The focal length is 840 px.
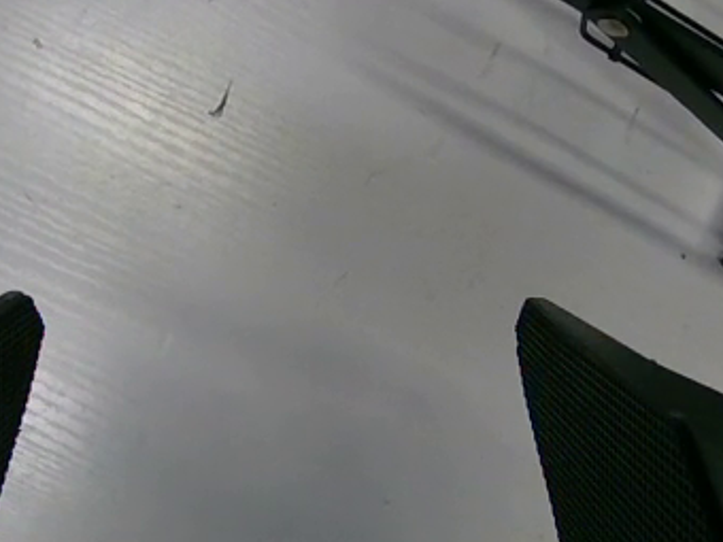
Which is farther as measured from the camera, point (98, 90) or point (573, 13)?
point (573, 13)

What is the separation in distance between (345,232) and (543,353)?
185 mm

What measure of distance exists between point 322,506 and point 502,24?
200mm

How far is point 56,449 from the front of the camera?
0.299 meters

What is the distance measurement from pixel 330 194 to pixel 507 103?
80 mm

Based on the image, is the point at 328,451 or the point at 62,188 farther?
the point at 328,451

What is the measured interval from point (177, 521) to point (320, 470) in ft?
0.183

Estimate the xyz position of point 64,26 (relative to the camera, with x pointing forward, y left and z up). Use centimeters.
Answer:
(29.3, 10.9, 8.9)

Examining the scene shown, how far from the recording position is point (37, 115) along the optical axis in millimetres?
292

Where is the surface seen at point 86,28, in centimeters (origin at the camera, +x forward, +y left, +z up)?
(29.4, 10.1, 8.9)

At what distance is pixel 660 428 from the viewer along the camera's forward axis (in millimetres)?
92

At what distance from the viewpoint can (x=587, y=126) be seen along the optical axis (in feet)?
1.103

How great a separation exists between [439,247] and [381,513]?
10.4cm

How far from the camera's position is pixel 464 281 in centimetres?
32.8

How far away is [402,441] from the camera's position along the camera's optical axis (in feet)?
1.069

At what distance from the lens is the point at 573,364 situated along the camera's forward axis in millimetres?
123

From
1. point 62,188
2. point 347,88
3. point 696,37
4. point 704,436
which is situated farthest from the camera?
point 347,88

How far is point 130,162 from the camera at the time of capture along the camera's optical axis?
30.0 cm

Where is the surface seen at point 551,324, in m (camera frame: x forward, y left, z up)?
(0.134, -0.030, -0.008)

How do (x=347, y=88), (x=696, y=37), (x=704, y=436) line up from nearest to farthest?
(x=704, y=436), (x=696, y=37), (x=347, y=88)

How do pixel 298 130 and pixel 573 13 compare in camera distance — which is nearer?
pixel 298 130

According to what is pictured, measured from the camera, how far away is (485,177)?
328 millimetres

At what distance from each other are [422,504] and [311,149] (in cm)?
14.3
